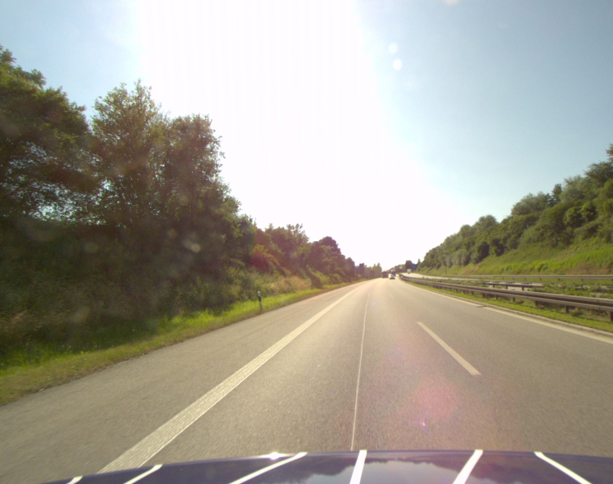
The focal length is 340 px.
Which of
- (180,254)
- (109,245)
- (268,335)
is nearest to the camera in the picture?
(268,335)

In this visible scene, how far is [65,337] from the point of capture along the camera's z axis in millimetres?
10582

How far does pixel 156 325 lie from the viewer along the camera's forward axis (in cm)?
1393

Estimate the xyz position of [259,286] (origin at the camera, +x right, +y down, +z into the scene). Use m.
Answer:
(-3.55, 3.71, 28.52)

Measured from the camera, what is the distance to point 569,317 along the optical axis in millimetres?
9328

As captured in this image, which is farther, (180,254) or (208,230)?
(208,230)

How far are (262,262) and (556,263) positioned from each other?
126ft

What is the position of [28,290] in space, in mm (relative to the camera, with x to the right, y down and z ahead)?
(-7838, 1506, 11280)

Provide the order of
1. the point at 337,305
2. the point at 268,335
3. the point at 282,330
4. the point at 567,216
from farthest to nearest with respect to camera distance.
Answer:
the point at 567,216 > the point at 337,305 > the point at 282,330 > the point at 268,335

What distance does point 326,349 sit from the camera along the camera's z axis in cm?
763

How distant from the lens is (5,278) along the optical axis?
11.8 meters

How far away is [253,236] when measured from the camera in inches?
1725

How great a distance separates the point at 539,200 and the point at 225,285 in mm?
79071

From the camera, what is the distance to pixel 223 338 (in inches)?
392

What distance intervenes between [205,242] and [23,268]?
1681 centimetres

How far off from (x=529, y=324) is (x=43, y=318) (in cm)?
1441

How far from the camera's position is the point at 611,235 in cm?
3446

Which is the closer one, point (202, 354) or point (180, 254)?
point (202, 354)

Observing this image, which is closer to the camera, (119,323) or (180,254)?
(119,323)

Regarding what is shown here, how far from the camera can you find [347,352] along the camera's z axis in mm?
7192

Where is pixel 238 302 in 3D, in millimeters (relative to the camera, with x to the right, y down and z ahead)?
(-4194, 3996, 22827)

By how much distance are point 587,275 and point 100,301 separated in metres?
41.1

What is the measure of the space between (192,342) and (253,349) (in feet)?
8.13
